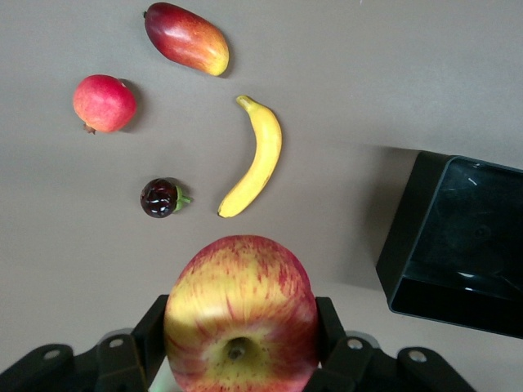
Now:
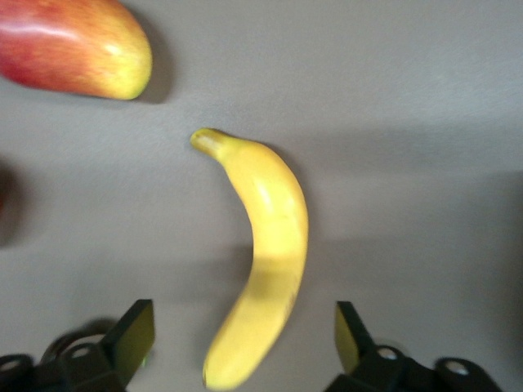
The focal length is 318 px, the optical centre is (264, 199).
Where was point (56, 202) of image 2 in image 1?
[161, 114]
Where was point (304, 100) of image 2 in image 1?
[291, 92]
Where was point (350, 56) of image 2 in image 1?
[315, 77]
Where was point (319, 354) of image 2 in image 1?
[273, 214]
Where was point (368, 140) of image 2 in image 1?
[315, 117]
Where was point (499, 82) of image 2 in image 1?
[375, 104]
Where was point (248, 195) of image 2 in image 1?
[258, 129]
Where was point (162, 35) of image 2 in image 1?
[232, 46]
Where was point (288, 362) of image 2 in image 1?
[257, 215]
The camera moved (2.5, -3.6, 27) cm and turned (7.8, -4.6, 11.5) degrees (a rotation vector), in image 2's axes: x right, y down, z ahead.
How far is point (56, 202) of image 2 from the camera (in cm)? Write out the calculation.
Same point in image 1: (161, 114)
Lens distortion: small
Without the rotation = (161, 114) rotated by (-7.8, 4.6, -11.5) degrees = (180, 179)
Parallax in x = 180 - 56 = 124 px
Pixels from centre = 180 - 264 = -84 px
Depth = (focal length × move right - pixels from centre × move ahead) / parallax = (318 × 2.5 - (-84) × 27) / 124 = (795 - (-2268)) / 124 = 3063 / 124 = 24.7 cm
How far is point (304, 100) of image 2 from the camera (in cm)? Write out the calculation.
Same point in image 1: (291, 92)
Lens distortion: small
Without the rotation = (291, 92) rotated by (-7.8, 4.6, -11.5) degrees = (298, 132)
Parallax in y = 132 - 100 = 32 px
Pixels from centre = 132 - 199 = -67 px
Depth = (focal length × move down - pixels from centre × move ahead) / parallax = (318 × (-3.6) - (-67) × 27) / 32 = (-1144.8 - (-1809)) / 32 = 664.2 / 32 = 20.8 cm
